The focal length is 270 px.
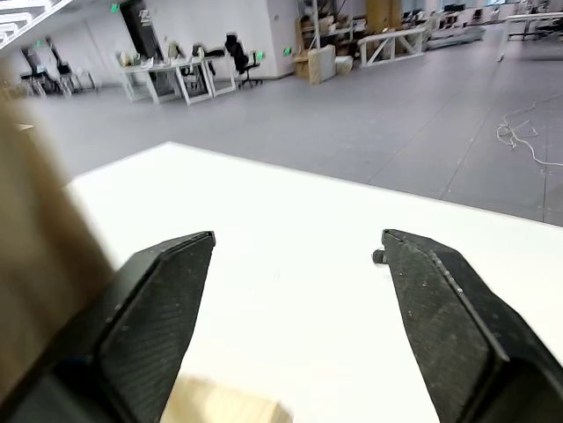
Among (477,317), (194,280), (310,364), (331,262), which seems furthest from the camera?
(331,262)

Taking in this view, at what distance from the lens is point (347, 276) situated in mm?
284

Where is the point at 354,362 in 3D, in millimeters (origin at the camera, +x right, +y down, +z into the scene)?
(49, 109, 211)

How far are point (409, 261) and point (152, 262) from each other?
71 mm

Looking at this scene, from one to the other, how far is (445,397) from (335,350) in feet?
0.557

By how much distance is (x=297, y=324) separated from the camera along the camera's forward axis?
24.6cm

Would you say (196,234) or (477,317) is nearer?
(477,317)

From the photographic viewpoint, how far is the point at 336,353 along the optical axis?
21.9cm

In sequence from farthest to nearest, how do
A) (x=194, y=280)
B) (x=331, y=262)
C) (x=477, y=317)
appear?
(x=331, y=262) > (x=194, y=280) > (x=477, y=317)

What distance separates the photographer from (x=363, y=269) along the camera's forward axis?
28.9 cm

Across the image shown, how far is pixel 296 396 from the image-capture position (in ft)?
0.646

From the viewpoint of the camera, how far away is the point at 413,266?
0.253 ft

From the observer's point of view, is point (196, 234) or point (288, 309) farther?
point (288, 309)

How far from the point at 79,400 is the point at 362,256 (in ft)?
0.930

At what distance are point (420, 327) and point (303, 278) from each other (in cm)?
22.0

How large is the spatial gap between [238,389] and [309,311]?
0.087 metres

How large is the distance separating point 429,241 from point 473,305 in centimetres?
2.4

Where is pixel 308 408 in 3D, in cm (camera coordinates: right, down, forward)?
(1.1, 13.0, 18.9)

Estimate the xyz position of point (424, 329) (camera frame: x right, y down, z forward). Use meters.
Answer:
(0.035, 0.028, 0.072)

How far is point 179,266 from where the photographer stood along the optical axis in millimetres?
75

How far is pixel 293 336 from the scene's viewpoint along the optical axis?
23.7 cm

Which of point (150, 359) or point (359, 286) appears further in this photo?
point (359, 286)

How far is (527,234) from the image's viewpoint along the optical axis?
0.294 meters
